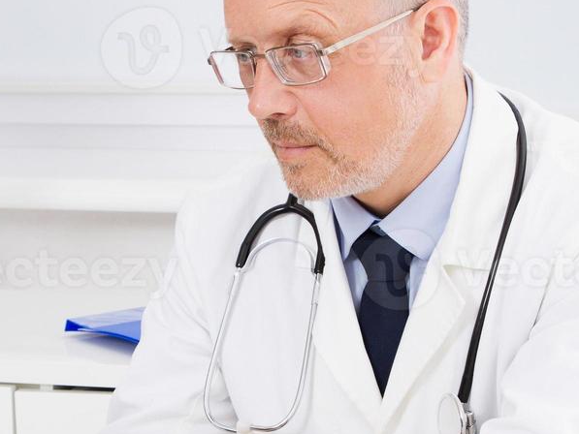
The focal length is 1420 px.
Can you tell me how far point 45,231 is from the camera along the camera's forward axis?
2391mm

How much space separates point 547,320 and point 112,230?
4.06ft

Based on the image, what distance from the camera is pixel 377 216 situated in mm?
1421

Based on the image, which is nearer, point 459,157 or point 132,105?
point 459,157

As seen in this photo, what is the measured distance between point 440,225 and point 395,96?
150mm

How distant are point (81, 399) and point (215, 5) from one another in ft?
2.59

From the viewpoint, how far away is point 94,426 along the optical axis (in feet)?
6.00

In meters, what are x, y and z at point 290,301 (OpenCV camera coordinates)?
(0.00, 0.08, 1.38)

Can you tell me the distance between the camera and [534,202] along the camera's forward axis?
4.29 feet

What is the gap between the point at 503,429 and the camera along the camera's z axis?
1125 millimetres

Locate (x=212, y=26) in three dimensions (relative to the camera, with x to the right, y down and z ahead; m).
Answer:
(-0.13, -0.31, 2.35)

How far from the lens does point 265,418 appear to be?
1360mm

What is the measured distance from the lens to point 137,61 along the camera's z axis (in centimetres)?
239

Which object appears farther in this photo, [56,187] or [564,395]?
[56,187]

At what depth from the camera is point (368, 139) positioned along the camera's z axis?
1310 millimetres

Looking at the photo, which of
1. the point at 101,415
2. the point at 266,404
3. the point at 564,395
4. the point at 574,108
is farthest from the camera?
the point at 574,108

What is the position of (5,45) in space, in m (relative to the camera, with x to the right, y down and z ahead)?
(-0.49, -0.30, 2.44)

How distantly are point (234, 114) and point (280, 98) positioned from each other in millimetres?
1116

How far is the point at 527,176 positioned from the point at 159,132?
3.85 feet

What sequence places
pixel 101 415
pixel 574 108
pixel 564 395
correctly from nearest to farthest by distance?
pixel 564 395, pixel 101 415, pixel 574 108

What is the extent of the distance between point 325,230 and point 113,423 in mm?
281

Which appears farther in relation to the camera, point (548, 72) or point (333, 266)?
point (548, 72)

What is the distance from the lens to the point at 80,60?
242 centimetres
